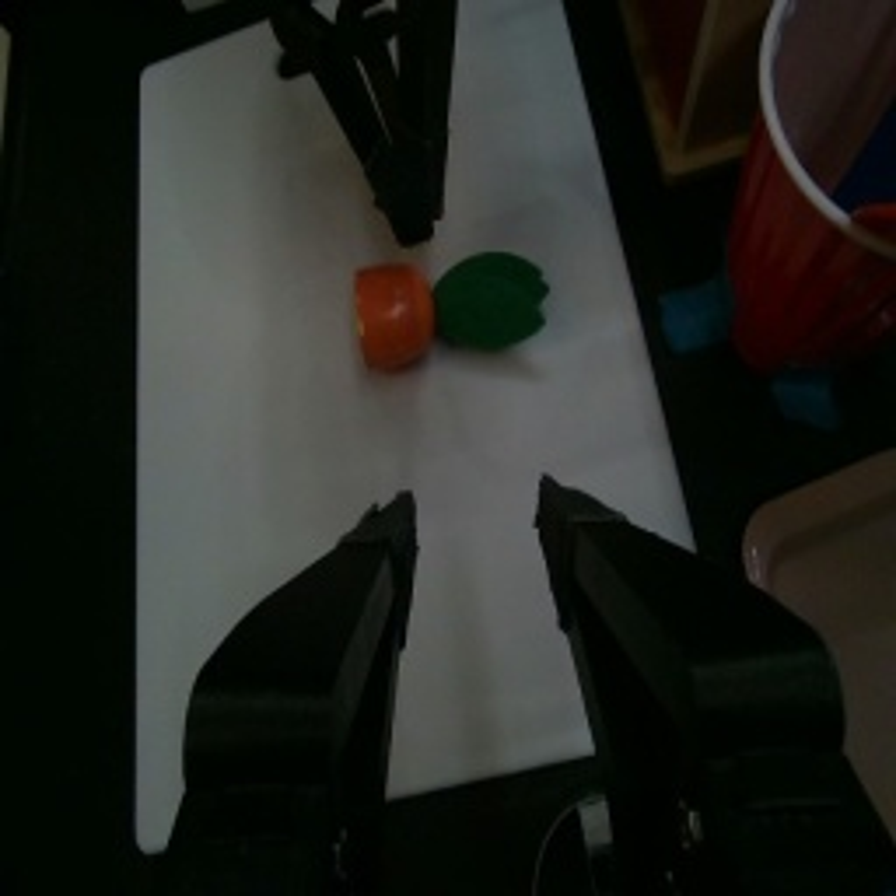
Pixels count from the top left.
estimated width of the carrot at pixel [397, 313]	4 centimeters
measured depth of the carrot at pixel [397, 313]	26 centimeters
